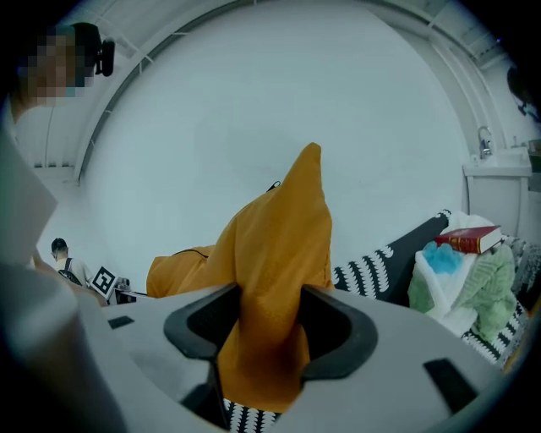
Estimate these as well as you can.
The spot at (181,176) or the spot at (283,145), farther from camera? -> The spot at (181,176)
How much is the distance from the spot at (226,205) to the spot at (283,145)? -> 33.3 cm
Is the spot at (386,178) in excess of 20 cm from the lens? (yes/no) -> Yes
Determine the distance from the spot at (311,101) to the spot at (339,221). -> 50.9 cm
